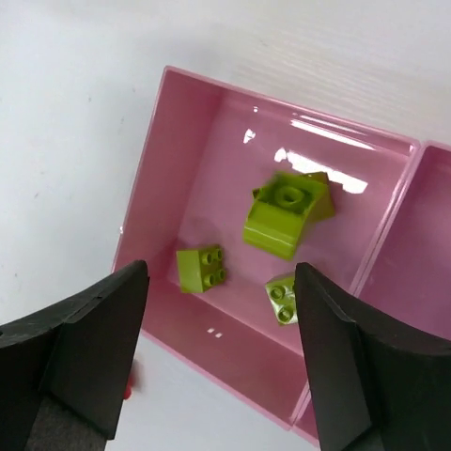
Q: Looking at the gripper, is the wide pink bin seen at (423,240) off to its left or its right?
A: right
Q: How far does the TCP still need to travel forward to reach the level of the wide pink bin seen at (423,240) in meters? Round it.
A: 0.06
